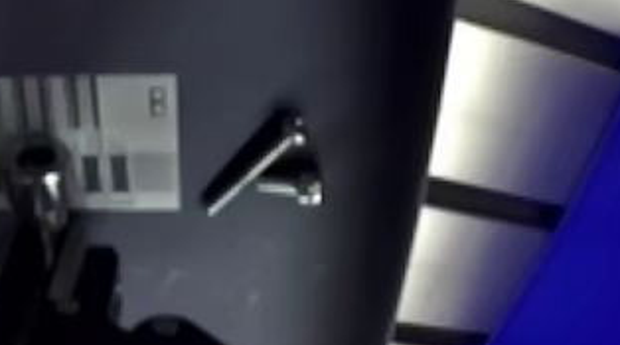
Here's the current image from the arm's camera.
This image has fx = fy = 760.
From the viewpoint of this shot, is the spot at 346,162 under 9 cm away? No.
The spot at 391,312 to the spot at 409,93, how far? 5.3 cm.
Which is the far one, the spot at 332,340 or the spot at 409,93? The spot at 332,340.
Can you tell how far the spot at 391,312 is from the camera? 17.4 cm.
